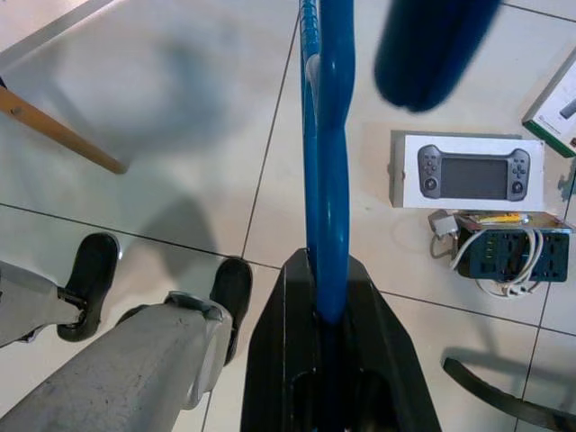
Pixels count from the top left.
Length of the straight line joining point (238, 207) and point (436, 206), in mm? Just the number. 329
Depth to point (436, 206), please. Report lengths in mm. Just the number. 592
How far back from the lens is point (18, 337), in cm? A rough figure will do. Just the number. 42
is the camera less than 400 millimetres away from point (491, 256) nope
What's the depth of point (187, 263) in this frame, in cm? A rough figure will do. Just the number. 64
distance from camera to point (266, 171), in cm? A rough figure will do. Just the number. 64
